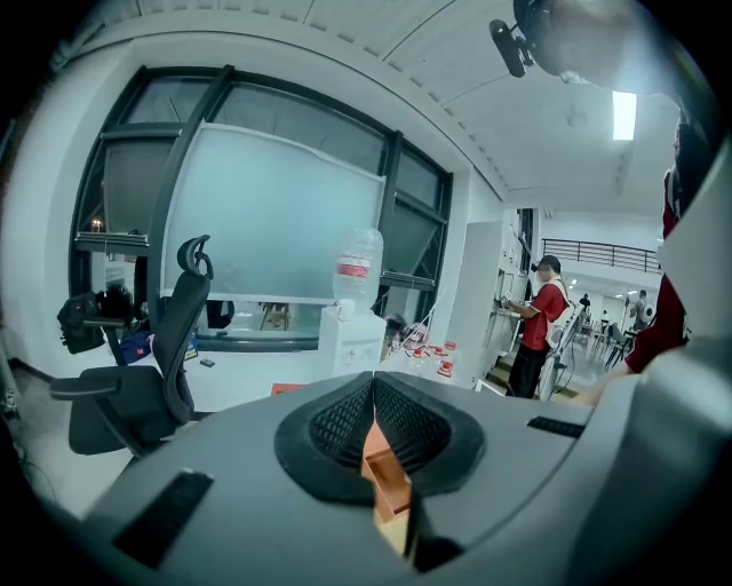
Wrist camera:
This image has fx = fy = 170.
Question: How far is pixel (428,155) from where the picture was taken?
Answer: Its depth is about 5.3 ft.

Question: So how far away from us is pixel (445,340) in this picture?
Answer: I'd estimate 6.0 ft.

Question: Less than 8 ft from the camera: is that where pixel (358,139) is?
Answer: Yes

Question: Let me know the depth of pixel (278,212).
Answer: 3.6 ft from the camera.

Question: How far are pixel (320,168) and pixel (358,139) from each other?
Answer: Around 1.9 ft.

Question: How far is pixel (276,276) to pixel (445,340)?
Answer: Straight line: 5.9 ft.

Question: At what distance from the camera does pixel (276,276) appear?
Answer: Depth: 3.8 ft.

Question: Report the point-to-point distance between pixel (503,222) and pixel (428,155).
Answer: Just about 3.7 ft.

